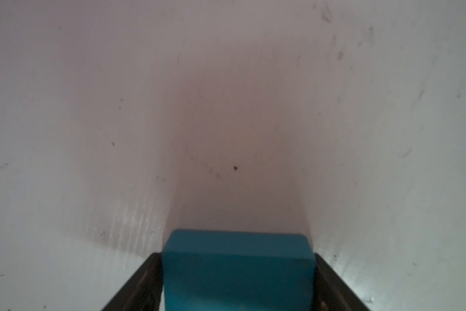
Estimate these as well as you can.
hand lateral shift for the blue block @ (238, 289):
Right: 0.2 centimeters.
range to the blue block @ (238, 289):
8.2 centimeters.
